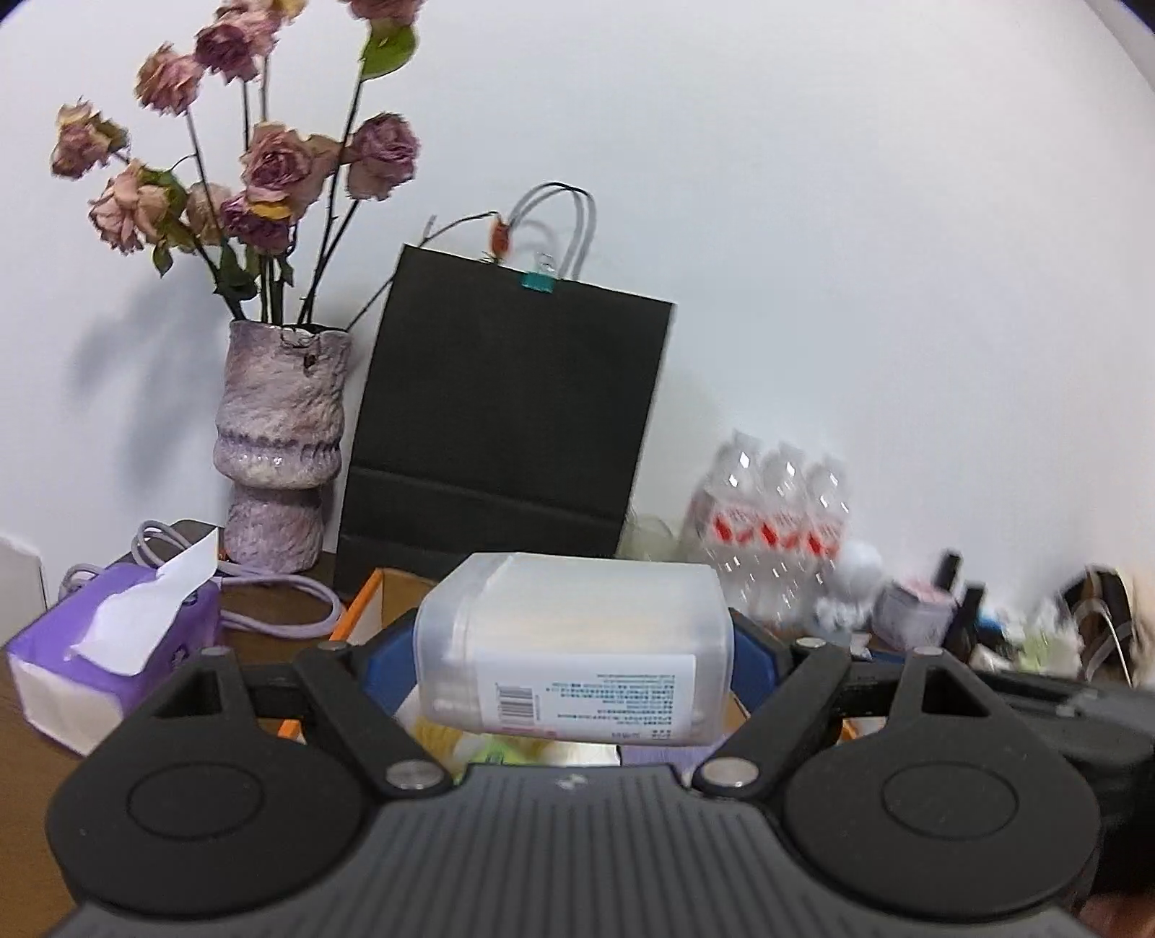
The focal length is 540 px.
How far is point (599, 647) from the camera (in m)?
0.117
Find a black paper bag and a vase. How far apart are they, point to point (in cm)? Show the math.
Black paper bag: at (507, 402), depth ≈ 45.9 cm
Vase: at (282, 412), depth ≈ 42.0 cm
Gap across the image ≈ 19.7 cm
Depth gap = 45.9 − 42.0 = 3.9 cm
Total distance = √(gap across the image² + depth gap²) = √(19.7² + 3.9²) = 20.1 cm
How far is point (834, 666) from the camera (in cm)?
8.7
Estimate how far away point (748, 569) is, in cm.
59.3
